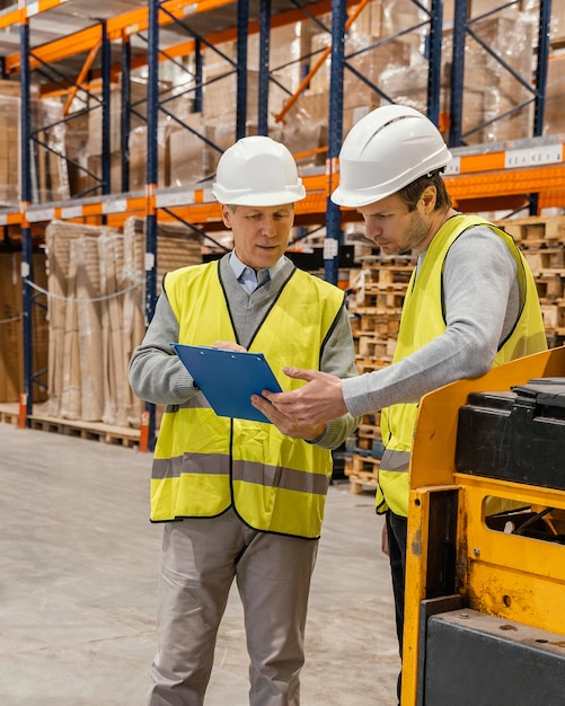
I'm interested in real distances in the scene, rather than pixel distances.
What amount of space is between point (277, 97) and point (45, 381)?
15.6 feet

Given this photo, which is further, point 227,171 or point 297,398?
point 227,171

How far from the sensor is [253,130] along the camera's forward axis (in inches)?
386

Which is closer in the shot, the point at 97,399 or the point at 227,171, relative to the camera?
the point at 227,171

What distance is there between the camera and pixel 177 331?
2.77 meters

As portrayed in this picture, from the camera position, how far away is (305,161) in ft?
29.3

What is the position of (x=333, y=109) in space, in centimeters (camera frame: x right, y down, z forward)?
(40, -194, 769)

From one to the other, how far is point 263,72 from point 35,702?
750cm

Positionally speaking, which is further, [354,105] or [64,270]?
[64,270]

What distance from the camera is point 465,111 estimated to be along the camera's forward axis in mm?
8219

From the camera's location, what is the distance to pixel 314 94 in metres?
9.60

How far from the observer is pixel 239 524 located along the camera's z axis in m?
2.65

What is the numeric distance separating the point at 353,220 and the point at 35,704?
6.52 m

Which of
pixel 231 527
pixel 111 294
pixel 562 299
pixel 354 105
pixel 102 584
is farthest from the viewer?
pixel 111 294

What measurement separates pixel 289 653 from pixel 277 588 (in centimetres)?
19

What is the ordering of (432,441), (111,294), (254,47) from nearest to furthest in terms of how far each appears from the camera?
(432,441) < (111,294) < (254,47)

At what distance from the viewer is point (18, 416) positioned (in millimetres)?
11711

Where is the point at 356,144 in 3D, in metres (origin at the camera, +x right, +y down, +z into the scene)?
(0.19, -0.52, 2.41)

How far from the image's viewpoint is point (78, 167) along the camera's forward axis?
40.0ft

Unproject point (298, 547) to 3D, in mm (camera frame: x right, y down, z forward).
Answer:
(44, 542, 2689)

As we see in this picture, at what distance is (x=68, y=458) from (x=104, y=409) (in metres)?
1.32

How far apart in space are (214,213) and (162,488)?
23.7 ft

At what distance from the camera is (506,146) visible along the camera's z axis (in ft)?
21.2
